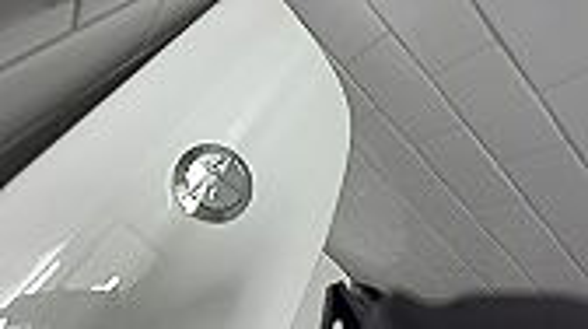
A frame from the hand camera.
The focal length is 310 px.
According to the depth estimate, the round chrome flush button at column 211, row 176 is twenty-two centimetres from the camera.
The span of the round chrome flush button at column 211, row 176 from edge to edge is six centimetres.
